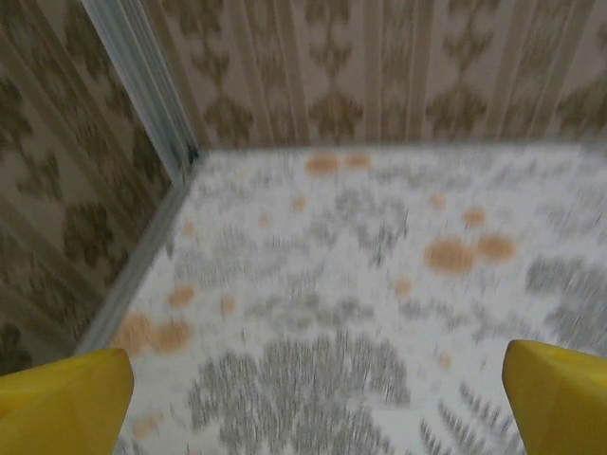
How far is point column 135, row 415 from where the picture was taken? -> 258 millimetres
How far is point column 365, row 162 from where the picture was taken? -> 424 millimetres
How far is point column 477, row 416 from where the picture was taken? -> 232 millimetres
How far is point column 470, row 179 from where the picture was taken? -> 382 millimetres
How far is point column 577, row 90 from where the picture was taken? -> 394 millimetres
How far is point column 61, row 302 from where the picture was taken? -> 346 millimetres
